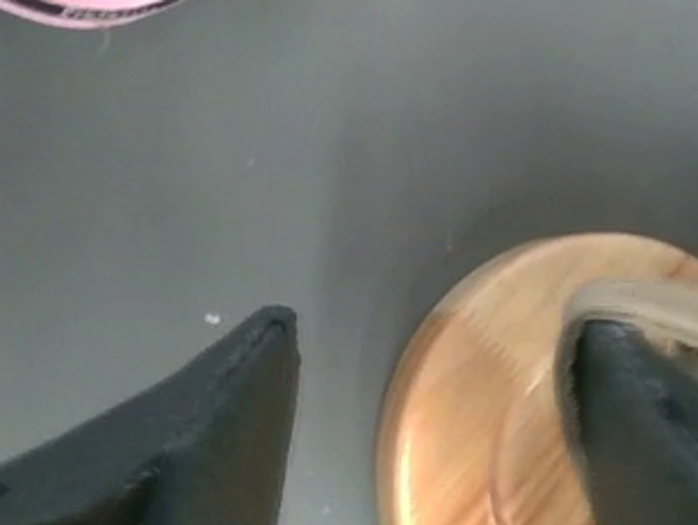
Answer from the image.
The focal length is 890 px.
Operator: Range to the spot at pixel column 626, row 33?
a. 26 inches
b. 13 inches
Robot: b
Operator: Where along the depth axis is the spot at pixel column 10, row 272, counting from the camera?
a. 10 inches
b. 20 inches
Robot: a
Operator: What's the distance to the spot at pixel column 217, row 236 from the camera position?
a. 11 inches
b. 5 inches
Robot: a
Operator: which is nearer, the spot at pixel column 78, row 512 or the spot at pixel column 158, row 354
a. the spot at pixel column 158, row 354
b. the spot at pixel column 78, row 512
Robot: b
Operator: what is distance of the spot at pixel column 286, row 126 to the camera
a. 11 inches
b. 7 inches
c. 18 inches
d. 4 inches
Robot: a
